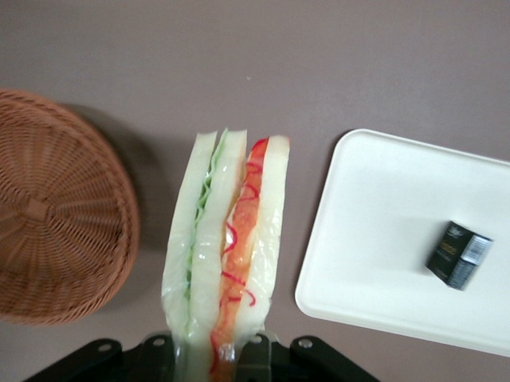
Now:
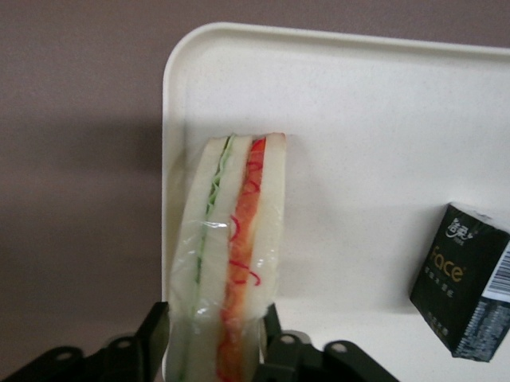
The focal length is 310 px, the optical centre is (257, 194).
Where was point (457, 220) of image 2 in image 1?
[455, 228]
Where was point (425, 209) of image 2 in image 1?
[440, 222]
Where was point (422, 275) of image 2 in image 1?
[435, 254]
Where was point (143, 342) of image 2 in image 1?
on the gripper
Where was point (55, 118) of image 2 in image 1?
hidden
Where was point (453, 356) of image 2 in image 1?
[448, 286]
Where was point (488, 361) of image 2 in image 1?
[462, 290]
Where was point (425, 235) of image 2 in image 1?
[438, 234]
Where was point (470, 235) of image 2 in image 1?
[460, 234]
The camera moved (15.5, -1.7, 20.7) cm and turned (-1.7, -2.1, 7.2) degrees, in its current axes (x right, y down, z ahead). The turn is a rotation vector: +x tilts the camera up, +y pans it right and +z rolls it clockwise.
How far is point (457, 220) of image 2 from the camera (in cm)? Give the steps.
Match in image 1: (455, 228)
Lens distortion: small
With the camera's turn undone = (455, 228) rotated by (1.7, 2.1, -7.2) degrees = (473, 193)
Disparity in y = 193 - 220 = -27 px
Pixels from centre = 193 - 194 = -1 px
Depth = (focal length * move down - pixels from centre * move ahead) / disparity = (310 * (-1.7) - (-1) * 20.7) / (-27) = (-527 - (-20.7)) / (-27) = -506.3 / (-27) = 18.8 cm
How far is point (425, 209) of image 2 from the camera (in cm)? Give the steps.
Match in image 1: (440, 222)
Lens distortion: small
With the camera's turn undone = (440, 222) rotated by (1.7, 2.1, -7.2) degrees = (457, 189)
Disparity in x = 457 - 425 = 32 px
Pixels from centre = 457 - 257 = 200 px
Depth = (focal length * move right - pixels from centre * move ahead) / disparity = (310 * 15.5 - 200 * 20.7) / 32 = (4805 - 4140) / 32 = 665 / 32 = 20.8 cm
